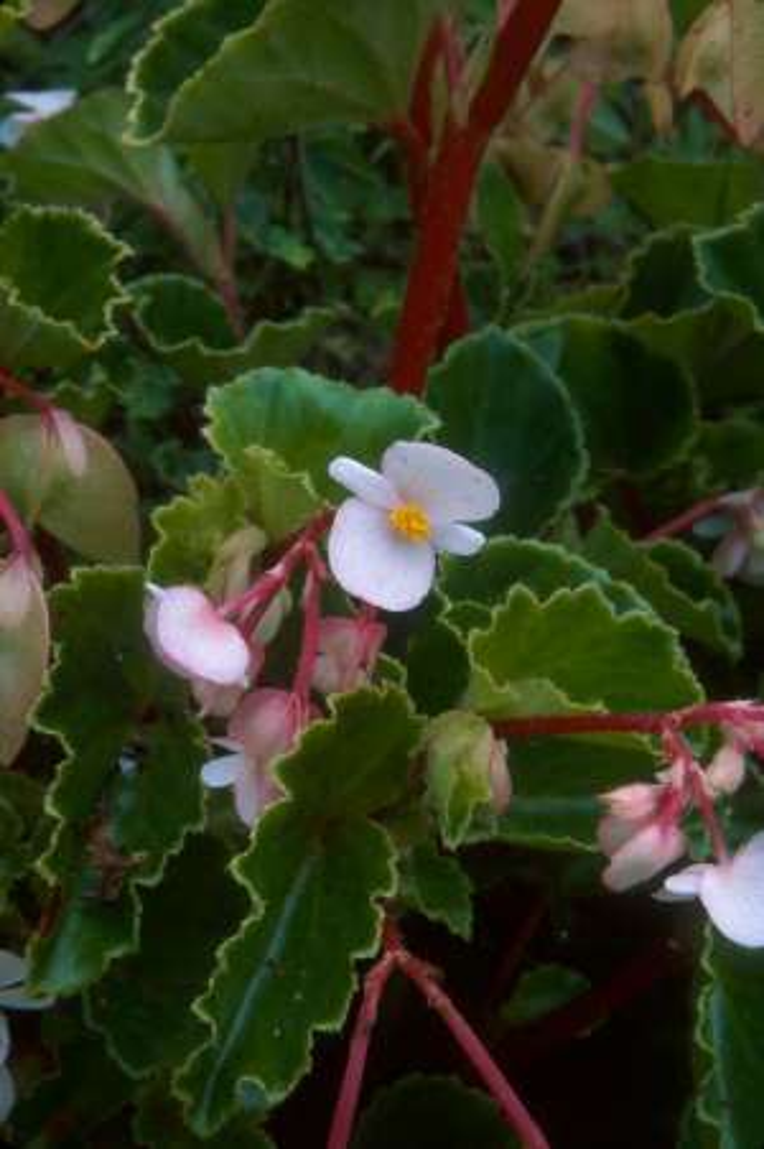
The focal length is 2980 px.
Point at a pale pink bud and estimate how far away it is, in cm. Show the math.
Position in the image: (194, 638)
Endpoints: (151, 597), (243, 681)
Span in pixels = √((243 − 151)² + (681 − 597)²) = 125 px
True span ≈ 1.7 cm
Depth = focal length × true span ÷ span in pixels = 2980 × 1.7 ÷ 125 = 40.5 cm
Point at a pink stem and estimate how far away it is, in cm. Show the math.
Position in the image: (309, 628)
Endpoints: (306, 709), (314, 546)
Span in pixels = √((314 − 306)² + (709 − 546)²) = 163 px
True span ≈ 2.4 cm
Depth = focal length × true span ÷ span in pixels = 2980 × 2.4 ÷ 163 = 43.9 cm
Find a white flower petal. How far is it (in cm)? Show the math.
Position in the image: (441, 482)
Endpoints: (383, 457), (497, 508)
Span in pixels = √((497 − 383)² + (508 − 457)²) = 125 px
True span ≈ 1.8 cm
Depth = focal length × true span ÷ span in pixels = 2980 × 1.8 ÷ 125 = 42.9 cm
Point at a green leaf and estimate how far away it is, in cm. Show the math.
Position in the image: (108, 775)
Endpoints: (92, 979), (123, 571)
Span in pixels = √((123 − 92)² + (979 − 571)²) = 409 px
True span ≈ 6.3 cm
Depth = focal length × true span ÷ span in pixels = 2980 × 6.3 ÷ 409 = 45.9 cm
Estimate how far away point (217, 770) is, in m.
0.43
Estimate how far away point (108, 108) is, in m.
0.57
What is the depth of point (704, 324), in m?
0.55
